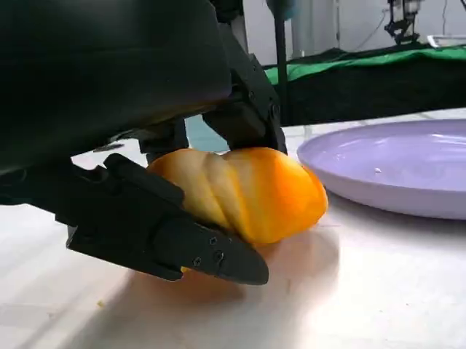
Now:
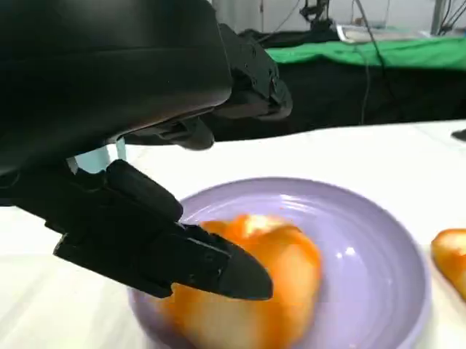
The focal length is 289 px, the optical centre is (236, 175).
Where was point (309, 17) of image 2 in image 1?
[395, 31]
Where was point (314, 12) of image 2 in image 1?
[400, 27]
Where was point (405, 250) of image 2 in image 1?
out of view
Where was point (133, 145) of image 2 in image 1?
hidden
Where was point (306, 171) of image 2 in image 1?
hidden
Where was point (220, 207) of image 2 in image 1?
[353, 145]
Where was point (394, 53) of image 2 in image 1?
out of view
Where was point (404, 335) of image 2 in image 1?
out of view
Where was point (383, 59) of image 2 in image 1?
out of view
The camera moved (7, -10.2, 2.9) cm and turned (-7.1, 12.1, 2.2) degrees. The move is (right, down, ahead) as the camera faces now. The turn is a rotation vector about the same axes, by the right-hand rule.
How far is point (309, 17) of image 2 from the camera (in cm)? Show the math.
Same point in image 1: (395, 31)
Lens distortion: small
With the camera's turn undone = (395, 31) rotated by (7.1, -12.1, -2.2) degrees = (325, -6)
Parallax in y = -6 − 17 = -23 px
Pixels from centre = -6 − 175 = -181 px
Depth = (focal length × move down − pixels from centre × move ahead) / parallax = (289 × (-10.2) − (-181) × 2.9) / (-23) = (-2947.8 − (-524.9)) / (-23) = -2422.9 / (-23) = 105.3 cm
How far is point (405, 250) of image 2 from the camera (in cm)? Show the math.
Same point in image 1: out of view, so can't triangulate
Depth by eye ≈ 19.1 cm
